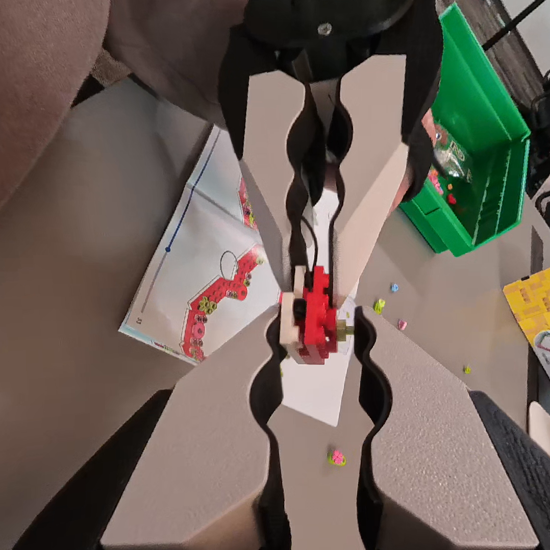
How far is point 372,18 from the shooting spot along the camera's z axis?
0.178 metres

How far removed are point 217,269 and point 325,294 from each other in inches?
6.63

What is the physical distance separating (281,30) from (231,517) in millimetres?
187

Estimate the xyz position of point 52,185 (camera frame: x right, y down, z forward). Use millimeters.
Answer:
(-122, -46, 260)

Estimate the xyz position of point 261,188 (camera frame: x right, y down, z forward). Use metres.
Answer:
(-0.003, -0.031, 0.164)

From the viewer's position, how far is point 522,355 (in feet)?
1.818

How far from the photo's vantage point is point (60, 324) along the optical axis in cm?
22.6

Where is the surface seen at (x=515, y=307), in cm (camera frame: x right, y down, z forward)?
(36.7, 5.1, 58.6)

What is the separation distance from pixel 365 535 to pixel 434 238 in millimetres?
357

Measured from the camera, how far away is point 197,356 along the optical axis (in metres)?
0.260

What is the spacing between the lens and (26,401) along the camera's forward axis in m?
0.201

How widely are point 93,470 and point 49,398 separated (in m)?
0.154

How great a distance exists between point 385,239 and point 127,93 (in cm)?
27.3

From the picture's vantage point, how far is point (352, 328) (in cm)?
14.0

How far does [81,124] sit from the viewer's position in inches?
11.37

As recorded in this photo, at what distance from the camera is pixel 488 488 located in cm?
6.2

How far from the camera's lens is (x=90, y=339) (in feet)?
0.759
